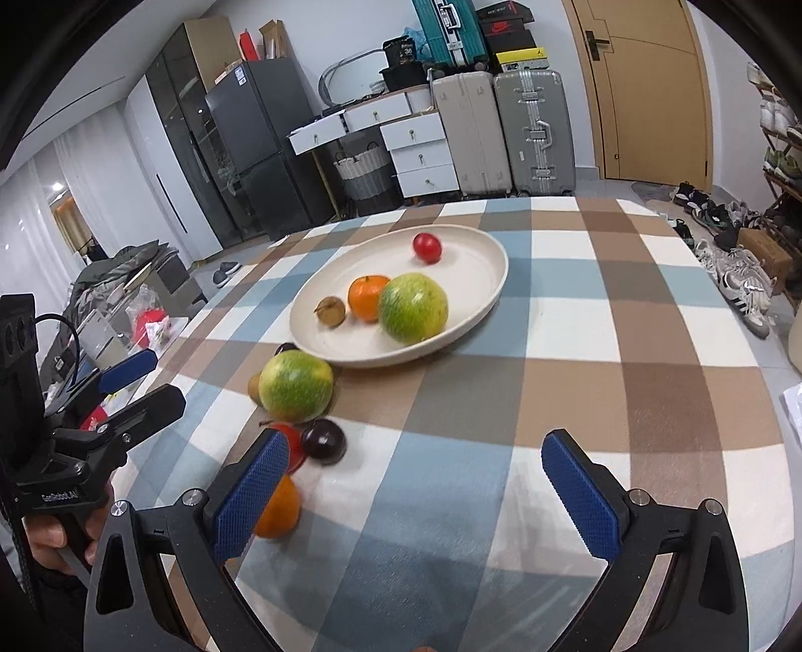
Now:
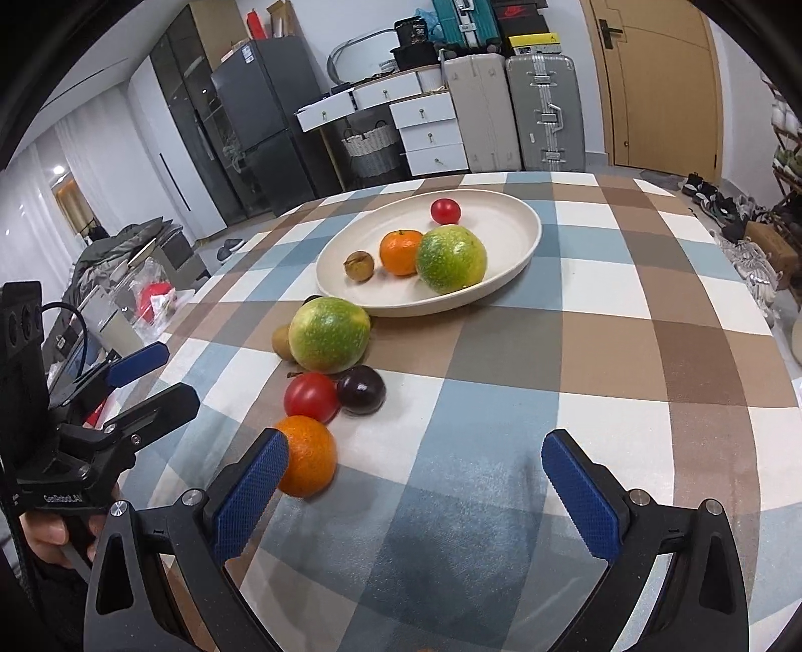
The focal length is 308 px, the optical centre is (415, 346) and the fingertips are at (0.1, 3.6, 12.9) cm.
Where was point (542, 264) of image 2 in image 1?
[510, 304]
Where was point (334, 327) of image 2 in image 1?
[296, 383]
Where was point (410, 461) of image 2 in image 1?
[366, 510]
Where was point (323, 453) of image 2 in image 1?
[288, 500]
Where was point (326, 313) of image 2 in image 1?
[289, 369]
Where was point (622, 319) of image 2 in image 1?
[588, 363]
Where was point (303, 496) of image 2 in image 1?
[271, 537]
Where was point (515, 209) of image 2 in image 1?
[485, 246]
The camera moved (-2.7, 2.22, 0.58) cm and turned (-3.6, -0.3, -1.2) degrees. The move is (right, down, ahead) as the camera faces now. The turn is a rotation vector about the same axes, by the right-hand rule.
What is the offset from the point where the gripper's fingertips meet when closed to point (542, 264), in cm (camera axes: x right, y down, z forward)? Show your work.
In image 1: (510, 304)
Lens distortion: too large to triangulate
Depth by eye ≈ 25.0 cm
Right of the camera ≈ 11.2 cm
Down from the camera ≈ -7.4 cm
Offset = (right, down, depth) - fingertips = (11.2, -7.4, 25.0) - (0.1, 3.6, 12.9) = (11.1, -11.0, 12.1) cm
Would the fingertips close on that exact spot? no
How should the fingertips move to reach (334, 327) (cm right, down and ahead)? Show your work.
In image 1: (296, 383)
Lens distortion: too large to triangulate
Depth by eye ≈ 18.7 cm
Right of the camera ≈ -5.1 cm
Down from the camera ≈ -1.2 cm
Offset = (right, down, depth) - fingertips = (-5.1, -1.2, 18.7) - (0.1, 3.6, 12.9) = (-5.2, -4.8, 5.8) cm
Would the fingertips close on that exact spot? no
